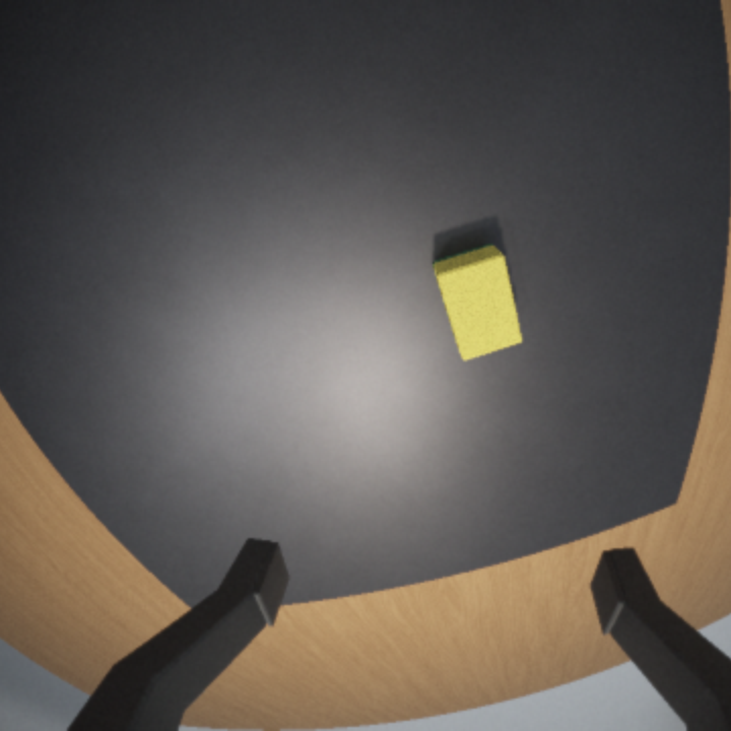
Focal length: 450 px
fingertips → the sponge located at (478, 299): 30.3 cm.
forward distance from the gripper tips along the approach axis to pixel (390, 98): 30.2 cm.
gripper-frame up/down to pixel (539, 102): Up by 17.4 cm.
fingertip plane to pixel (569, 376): 37.7 cm.
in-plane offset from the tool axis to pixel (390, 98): Left by 4.7 cm, then up by 17.0 cm.
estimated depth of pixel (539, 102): 34.0 cm.
